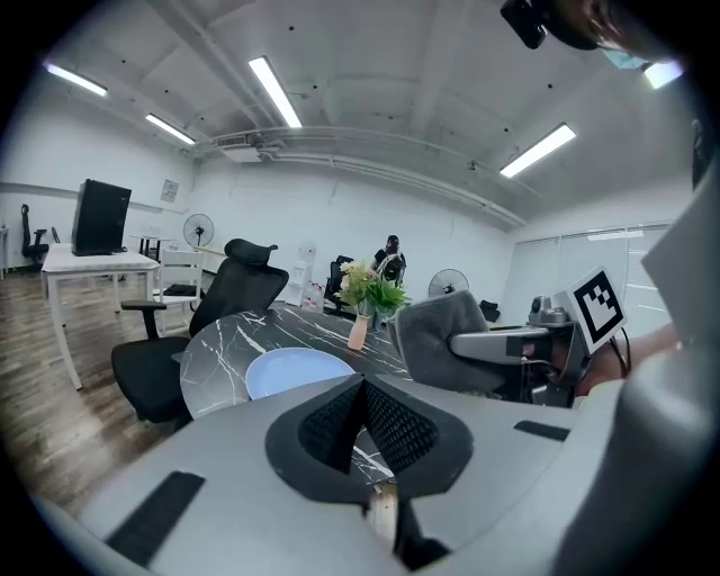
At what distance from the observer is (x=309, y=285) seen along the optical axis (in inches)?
120.12

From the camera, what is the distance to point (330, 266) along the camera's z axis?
3124 millimetres

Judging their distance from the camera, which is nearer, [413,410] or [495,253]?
[413,410]

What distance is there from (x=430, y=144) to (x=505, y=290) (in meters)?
2.888

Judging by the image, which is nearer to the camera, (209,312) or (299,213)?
(209,312)

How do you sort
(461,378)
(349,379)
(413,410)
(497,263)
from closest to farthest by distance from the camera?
(413,410) → (349,379) → (461,378) → (497,263)

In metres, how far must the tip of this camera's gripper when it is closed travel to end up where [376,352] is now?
0.548

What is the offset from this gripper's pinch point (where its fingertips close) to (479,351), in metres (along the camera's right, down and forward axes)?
(0.116, 0.010, 0.037)

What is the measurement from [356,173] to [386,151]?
28.84 inches

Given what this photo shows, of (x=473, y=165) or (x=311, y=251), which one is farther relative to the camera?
(x=311, y=251)

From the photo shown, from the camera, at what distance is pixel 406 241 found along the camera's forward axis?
302.2 cm

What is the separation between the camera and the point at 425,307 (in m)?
0.179

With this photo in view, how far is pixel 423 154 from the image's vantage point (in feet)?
7.954

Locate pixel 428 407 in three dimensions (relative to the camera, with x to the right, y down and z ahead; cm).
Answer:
(3.0, 5.2, 6.3)

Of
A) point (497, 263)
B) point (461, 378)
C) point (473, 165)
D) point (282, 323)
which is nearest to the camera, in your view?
point (461, 378)

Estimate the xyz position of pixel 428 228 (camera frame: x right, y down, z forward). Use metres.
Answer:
(1.304, -1.150, 2.975)

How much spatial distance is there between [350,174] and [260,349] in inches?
140.53

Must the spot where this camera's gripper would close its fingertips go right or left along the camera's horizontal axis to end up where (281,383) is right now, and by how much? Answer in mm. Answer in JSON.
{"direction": "left", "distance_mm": 180}

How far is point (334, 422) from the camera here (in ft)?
0.249

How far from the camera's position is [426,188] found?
2651 mm

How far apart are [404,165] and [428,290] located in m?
2.326

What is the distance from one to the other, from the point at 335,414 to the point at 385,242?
3.157 m

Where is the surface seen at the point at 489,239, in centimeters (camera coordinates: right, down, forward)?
(260.9, -101.2, 282.3)

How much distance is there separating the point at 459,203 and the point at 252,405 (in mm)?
3895

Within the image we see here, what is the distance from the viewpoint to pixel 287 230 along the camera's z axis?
3.156 meters

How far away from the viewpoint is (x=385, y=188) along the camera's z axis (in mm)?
2988

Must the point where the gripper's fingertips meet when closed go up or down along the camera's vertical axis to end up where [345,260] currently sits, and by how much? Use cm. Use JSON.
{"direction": "up", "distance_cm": 56.9}
